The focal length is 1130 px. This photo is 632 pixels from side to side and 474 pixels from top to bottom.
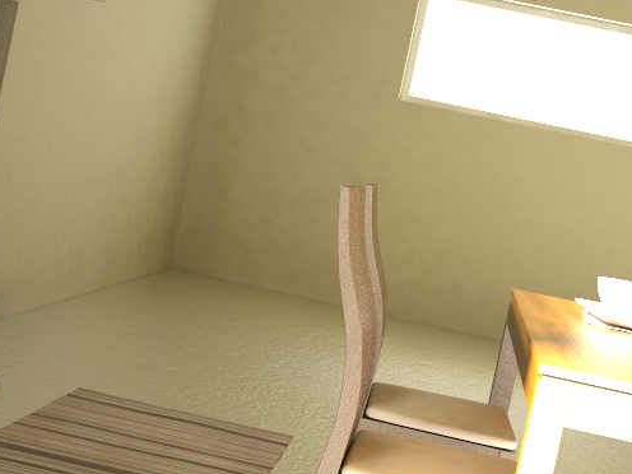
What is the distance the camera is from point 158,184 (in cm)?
748

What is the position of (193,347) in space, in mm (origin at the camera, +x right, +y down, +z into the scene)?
(-600, 540, 5602)

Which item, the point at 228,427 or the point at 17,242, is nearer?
the point at 228,427

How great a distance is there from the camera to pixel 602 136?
791cm

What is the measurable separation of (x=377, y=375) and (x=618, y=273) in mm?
2756

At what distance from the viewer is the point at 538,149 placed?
7.88 m

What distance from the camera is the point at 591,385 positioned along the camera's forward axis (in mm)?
1979

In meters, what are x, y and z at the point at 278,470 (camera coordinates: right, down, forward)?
(-0.12, 0.78, 3.80)

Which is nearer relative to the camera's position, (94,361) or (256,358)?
(94,361)

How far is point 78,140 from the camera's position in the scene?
5830 mm

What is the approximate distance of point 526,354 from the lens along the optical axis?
93.7 inches

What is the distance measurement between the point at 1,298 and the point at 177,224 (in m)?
2.96

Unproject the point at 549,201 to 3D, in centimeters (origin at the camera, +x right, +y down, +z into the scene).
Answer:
(165, -25, 790)

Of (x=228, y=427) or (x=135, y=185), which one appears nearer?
(x=228, y=427)

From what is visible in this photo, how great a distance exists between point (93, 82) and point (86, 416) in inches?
92.9

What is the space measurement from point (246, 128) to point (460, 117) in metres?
1.54

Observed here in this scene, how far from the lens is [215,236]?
8.23 m

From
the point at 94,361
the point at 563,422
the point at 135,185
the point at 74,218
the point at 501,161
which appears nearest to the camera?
the point at 563,422

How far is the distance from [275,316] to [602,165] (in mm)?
2583

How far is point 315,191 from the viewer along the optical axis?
26.6 ft

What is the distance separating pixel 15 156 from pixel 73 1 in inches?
31.8

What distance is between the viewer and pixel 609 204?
7838mm

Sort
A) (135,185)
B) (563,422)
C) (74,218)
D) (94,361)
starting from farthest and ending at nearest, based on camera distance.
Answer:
(135,185), (74,218), (94,361), (563,422)
